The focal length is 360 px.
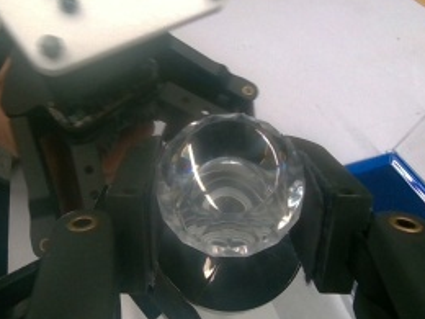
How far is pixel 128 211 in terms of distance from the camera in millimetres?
75

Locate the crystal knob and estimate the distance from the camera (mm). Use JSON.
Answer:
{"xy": [228, 180], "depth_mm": 88}

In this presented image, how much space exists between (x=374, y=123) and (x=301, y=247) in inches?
10.16

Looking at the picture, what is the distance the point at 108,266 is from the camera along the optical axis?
6.0 centimetres

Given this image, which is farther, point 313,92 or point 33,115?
point 313,92

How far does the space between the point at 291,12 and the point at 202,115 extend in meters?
0.347

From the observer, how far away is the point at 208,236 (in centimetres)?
8.1

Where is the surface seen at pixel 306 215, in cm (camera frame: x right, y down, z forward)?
(2.3, 1.4, 8.9)

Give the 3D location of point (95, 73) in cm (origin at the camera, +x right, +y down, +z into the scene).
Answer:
(-4.6, -3.4, 13.8)

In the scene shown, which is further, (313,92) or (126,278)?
(313,92)

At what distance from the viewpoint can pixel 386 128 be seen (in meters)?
0.311

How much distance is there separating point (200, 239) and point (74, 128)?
7.7 cm

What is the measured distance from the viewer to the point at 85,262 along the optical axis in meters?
0.060

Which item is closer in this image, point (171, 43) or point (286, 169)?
point (286, 169)

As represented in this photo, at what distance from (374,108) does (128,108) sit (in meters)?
0.258

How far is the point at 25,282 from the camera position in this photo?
65 millimetres

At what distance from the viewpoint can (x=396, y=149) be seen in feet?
0.968

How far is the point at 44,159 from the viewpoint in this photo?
132mm
